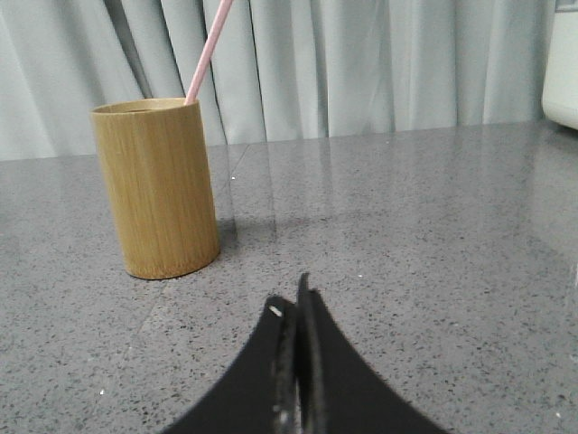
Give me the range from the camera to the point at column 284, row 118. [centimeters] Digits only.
76.0
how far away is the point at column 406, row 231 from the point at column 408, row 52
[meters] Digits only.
0.411
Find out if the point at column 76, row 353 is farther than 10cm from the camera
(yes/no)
yes
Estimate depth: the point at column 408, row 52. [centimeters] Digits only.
69.8
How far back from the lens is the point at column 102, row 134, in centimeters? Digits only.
31.7
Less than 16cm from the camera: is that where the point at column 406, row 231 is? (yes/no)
no
